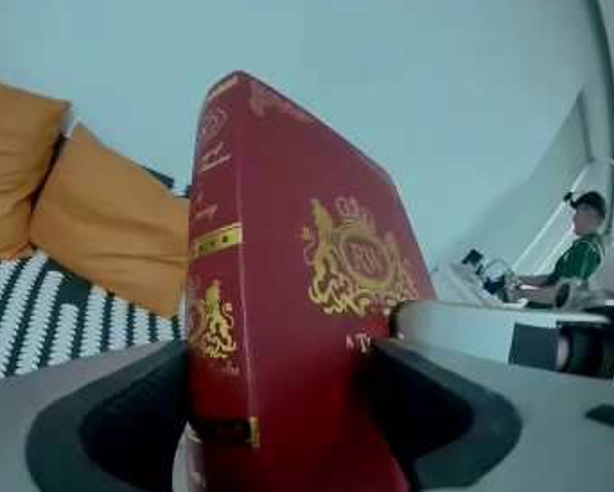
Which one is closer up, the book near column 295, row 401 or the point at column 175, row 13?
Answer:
The book near column 295, row 401.
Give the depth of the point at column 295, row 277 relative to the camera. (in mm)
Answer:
112 millimeters.
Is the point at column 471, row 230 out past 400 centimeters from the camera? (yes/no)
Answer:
No.
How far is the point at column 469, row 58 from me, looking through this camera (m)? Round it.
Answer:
0.88 meters.
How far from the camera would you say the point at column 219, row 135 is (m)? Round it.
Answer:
0.11 meters.
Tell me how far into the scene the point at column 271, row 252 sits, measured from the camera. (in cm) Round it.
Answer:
11 centimeters.
